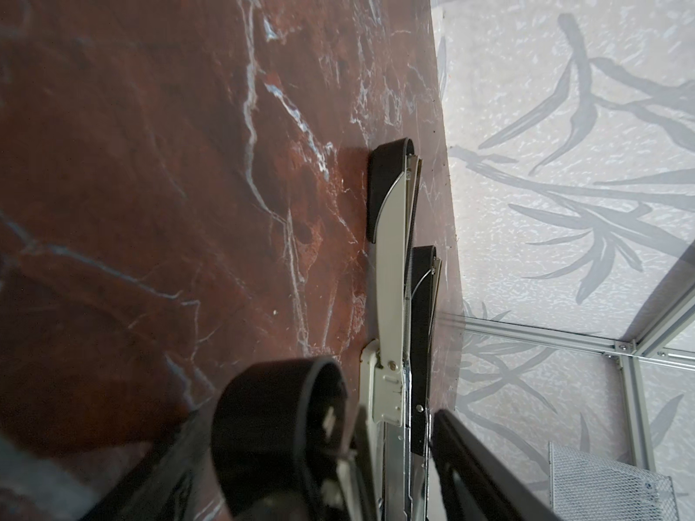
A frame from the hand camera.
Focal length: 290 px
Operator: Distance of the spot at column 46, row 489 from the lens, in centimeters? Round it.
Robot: ~6 cm
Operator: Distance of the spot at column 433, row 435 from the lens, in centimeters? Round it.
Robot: ~9 cm
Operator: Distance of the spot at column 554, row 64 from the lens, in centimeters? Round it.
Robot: ~38 cm
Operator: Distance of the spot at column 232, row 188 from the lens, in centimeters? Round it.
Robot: ~10 cm
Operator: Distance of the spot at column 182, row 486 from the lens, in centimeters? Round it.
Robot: ~8 cm
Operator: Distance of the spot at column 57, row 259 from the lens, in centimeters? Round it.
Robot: ~6 cm
